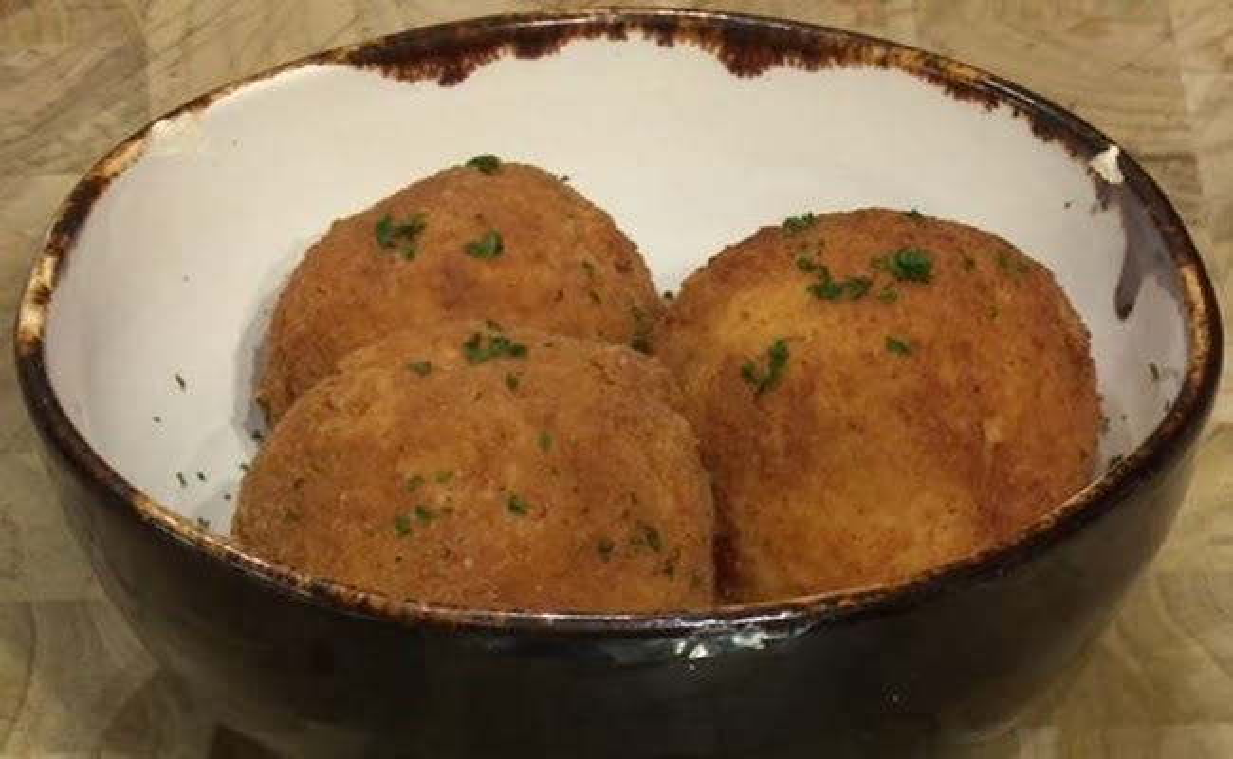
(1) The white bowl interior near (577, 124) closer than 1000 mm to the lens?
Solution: Yep.
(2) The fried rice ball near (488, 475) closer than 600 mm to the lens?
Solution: Yep.
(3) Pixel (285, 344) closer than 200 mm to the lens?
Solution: Nope.
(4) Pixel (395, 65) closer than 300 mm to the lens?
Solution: Nope.
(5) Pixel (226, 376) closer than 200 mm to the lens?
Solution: Nope.
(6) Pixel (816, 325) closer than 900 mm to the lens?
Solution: Yep.
